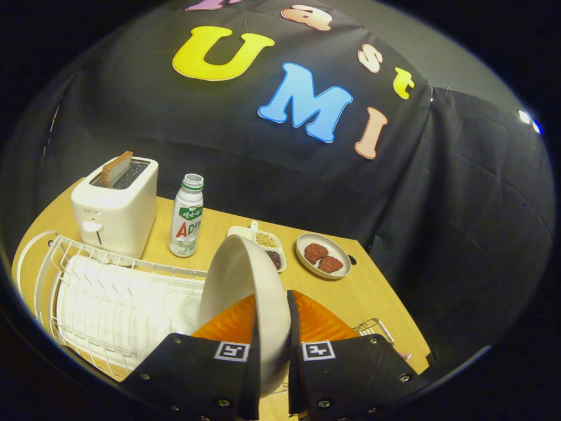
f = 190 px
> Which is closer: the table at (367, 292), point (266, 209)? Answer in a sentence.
In the comparison between the table at (367, 292) and point (266, 209), the closer to the camera is the table at (367, 292).
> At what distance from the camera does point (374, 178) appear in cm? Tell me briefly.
Point (374, 178) lies at roughly 94 centimeters from the camera.
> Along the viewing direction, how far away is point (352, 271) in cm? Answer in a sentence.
The estimated depth of point (352, 271) from the camera is 59 centimeters.
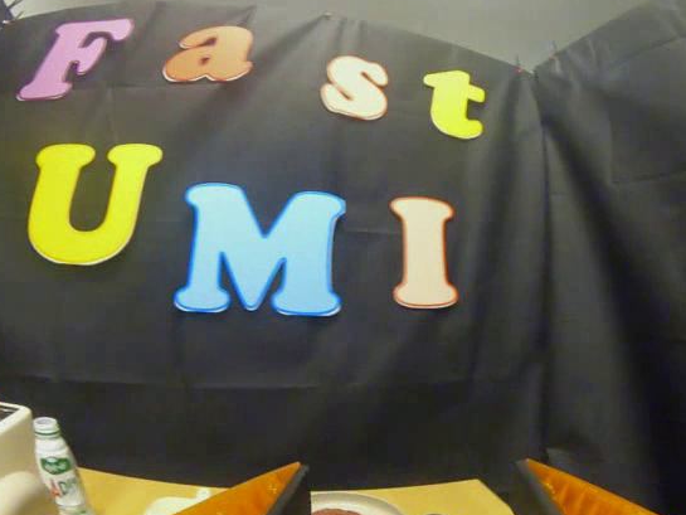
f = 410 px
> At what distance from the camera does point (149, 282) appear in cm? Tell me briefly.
Point (149, 282) lies at roughly 81 centimeters from the camera.
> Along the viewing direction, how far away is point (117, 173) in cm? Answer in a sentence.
The estimated depth of point (117, 173) from the camera is 82 centimeters.
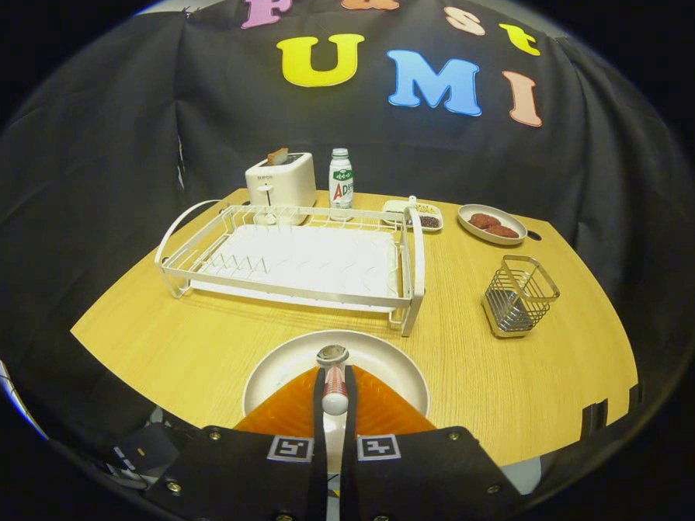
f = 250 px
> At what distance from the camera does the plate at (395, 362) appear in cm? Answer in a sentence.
The plate at (395, 362) lies at roughly 27 centimeters from the camera.
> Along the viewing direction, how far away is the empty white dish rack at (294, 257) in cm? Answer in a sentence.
The estimated depth of the empty white dish rack at (294, 257) from the camera is 47 centimeters.
